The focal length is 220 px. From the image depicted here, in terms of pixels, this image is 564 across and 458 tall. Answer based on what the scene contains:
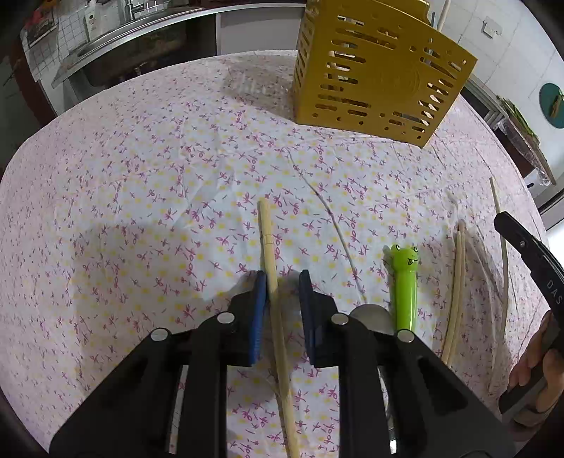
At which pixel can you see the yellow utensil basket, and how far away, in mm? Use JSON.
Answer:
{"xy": [377, 77], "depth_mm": 135}

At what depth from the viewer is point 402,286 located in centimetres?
12.3

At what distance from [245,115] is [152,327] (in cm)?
18.5

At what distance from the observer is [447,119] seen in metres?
0.248

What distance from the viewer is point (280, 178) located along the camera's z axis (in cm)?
15.4

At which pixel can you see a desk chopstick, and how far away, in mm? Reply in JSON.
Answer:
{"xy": [269, 260], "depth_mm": 128}

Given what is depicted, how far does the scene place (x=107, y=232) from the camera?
0.121 meters

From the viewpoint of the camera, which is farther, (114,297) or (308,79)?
(308,79)

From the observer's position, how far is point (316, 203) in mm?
149

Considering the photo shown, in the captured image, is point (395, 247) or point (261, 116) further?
point (261, 116)

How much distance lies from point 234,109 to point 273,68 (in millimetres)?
107

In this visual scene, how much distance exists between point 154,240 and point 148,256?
0.038 feet

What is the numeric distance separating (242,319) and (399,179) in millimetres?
171

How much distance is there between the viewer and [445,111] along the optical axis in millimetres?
151

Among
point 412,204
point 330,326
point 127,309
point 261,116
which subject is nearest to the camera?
point 330,326

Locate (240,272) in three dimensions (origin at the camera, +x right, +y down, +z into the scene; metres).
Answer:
(-0.024, 0.028, 0.124)

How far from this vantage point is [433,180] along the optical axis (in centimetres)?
17.9

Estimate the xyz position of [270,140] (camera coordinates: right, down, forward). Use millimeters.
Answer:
(-10, -69, 170)

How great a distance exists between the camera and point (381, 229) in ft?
0.483
